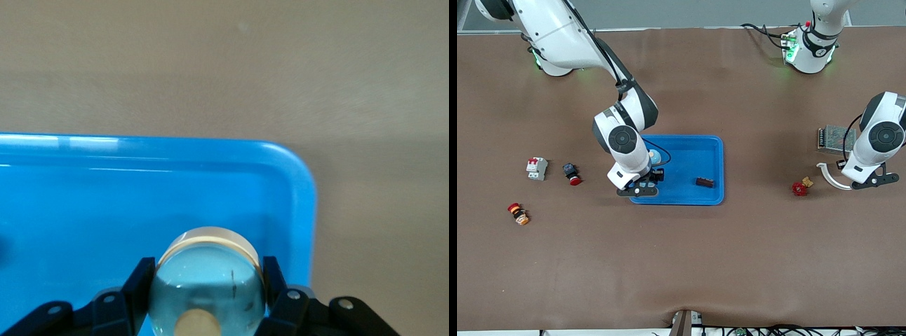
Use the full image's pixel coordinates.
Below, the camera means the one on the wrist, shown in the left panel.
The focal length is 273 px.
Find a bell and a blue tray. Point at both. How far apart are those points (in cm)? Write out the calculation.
Bell: at (207, 284), depth ≈ 12.2 cm
Blue tray: at (105, 196), depth ≈ 19.6 cm
Gap in the image plane ≈ 8.6 cm
Depth gap = 19.6 − 12.2 = 7.4 cm
Straight-line distance = √(gap in the image plane² + depth gap²) = √(8.6² + 7.4²) = 11.3 cm
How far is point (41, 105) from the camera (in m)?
0.191
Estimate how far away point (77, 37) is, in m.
0.184
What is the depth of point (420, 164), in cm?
19.2
